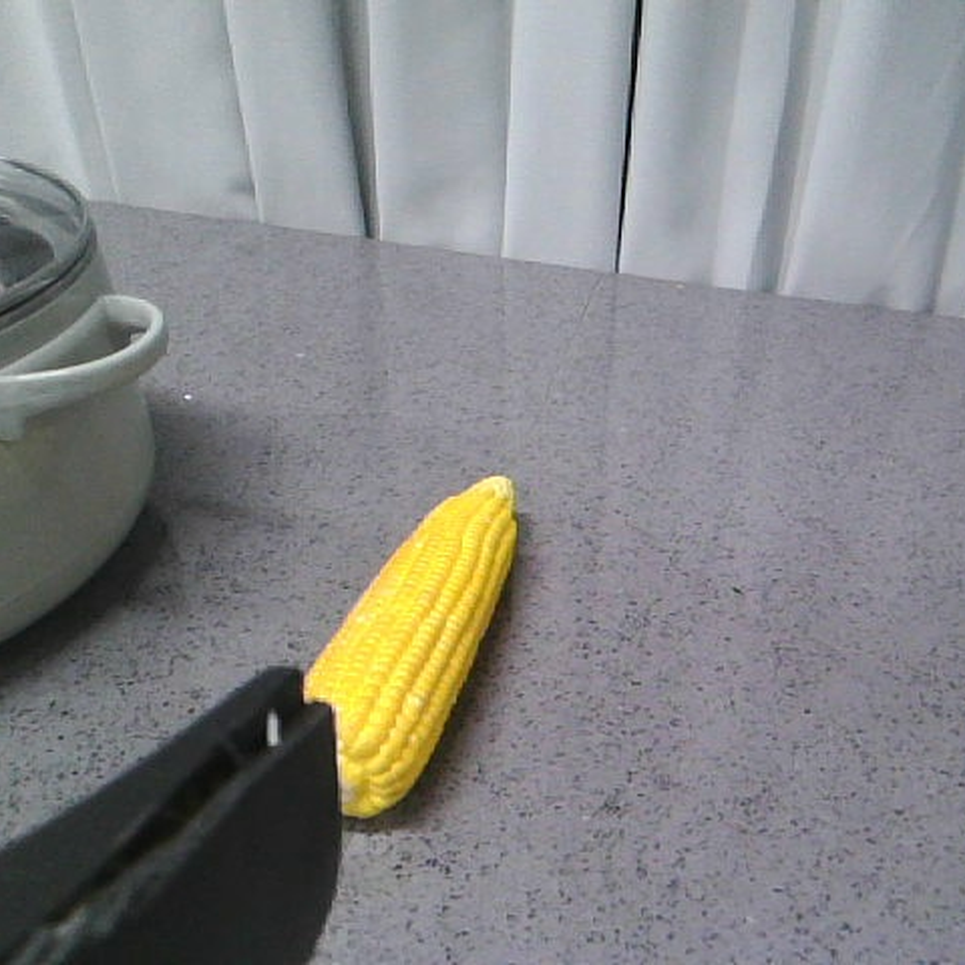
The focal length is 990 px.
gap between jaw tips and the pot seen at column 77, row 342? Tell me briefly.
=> The pot seen at column 77, row 342 sits 0.319 m from the gripper's fingertips.
